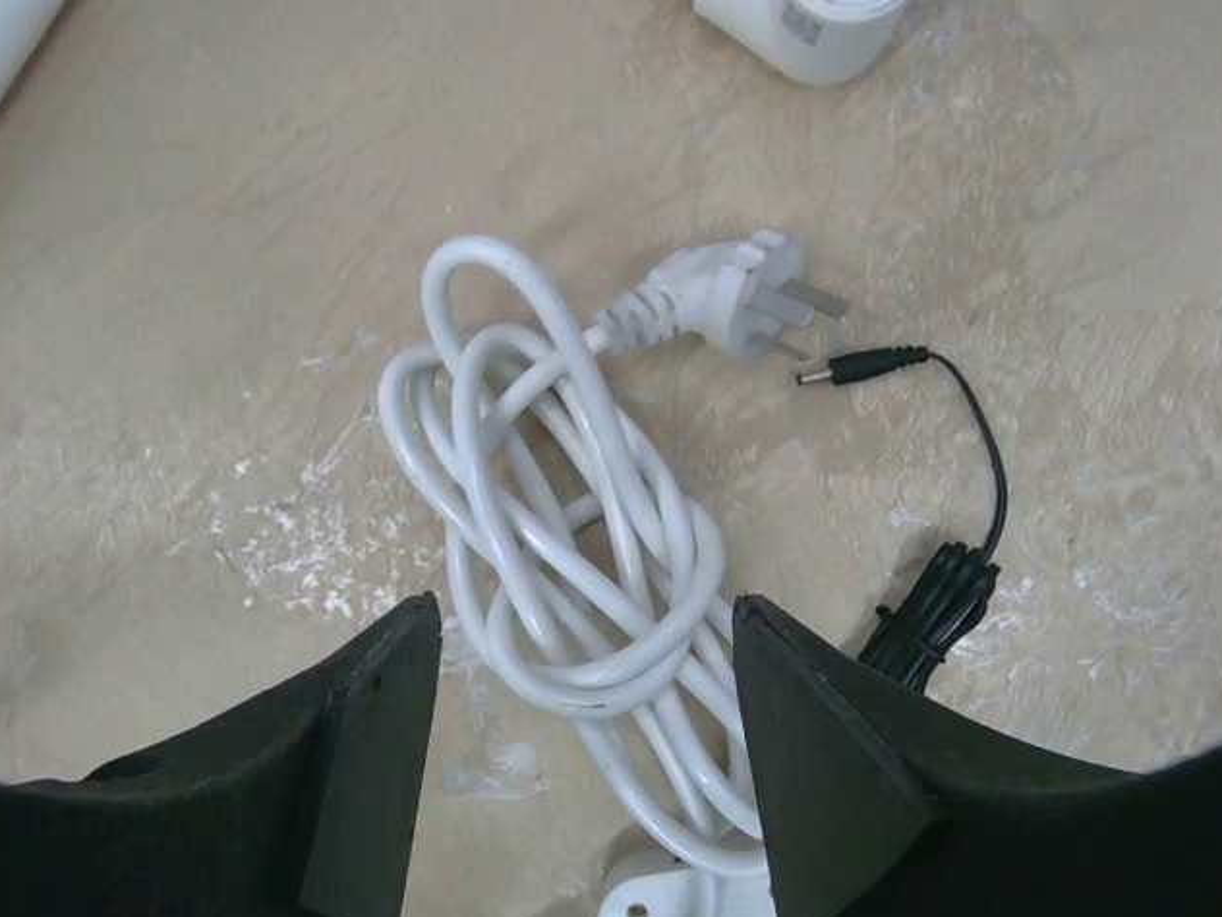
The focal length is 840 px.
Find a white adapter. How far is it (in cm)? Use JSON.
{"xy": [818, 39], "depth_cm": 19.8}
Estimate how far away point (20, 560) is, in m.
0.257
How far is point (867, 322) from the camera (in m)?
0.237
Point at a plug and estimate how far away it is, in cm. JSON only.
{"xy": [727, 291], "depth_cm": 22.2}
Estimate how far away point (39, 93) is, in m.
0.250
